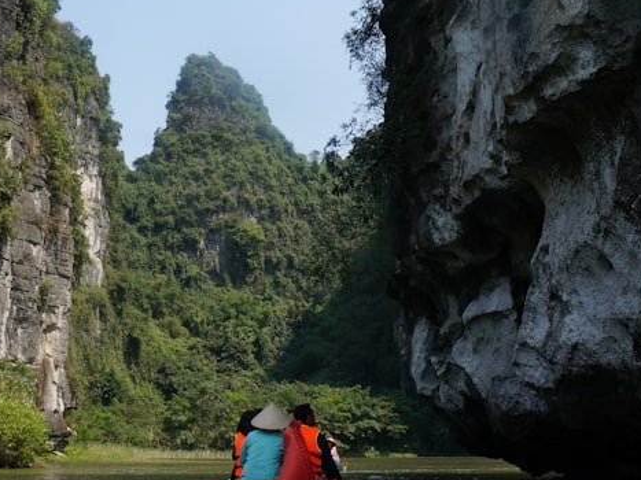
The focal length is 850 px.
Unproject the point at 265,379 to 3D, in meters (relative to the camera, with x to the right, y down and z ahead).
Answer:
(-3.44, 8.38, 52.78)

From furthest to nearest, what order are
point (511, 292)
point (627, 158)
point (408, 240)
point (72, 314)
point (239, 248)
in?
point (239, 248)
point (72, 314)
point (408, 240)
point (511, 292)
point (627, 158)

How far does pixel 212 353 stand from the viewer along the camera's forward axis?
190ft

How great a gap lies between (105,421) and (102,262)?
37.8 feet

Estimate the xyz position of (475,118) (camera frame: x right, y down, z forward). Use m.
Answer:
(2.20, -1.76, 12.45)

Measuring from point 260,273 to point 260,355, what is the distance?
486 inches

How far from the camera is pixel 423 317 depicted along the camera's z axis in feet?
56.2

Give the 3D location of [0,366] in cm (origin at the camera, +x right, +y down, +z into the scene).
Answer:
(-901, 359, 2362)

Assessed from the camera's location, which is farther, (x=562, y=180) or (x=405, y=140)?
(x=405, y=140)

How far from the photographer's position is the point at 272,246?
7321cm

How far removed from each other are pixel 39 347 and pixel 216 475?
12.1 metres

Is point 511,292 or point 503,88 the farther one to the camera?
point 511,292

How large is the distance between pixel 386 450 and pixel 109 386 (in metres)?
14.8

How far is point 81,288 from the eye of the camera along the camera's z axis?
140 feet

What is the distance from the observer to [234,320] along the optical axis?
61573mm

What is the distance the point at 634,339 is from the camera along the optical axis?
10214mm

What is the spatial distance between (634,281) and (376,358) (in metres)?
39.0

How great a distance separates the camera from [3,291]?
28.4 meters

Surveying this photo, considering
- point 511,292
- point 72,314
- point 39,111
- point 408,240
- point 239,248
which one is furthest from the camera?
point 239,248

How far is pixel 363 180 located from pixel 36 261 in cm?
1736

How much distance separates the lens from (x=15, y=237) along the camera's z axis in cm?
2876

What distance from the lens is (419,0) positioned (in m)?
15.1

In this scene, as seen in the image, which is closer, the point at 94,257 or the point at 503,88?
the point at 503,88
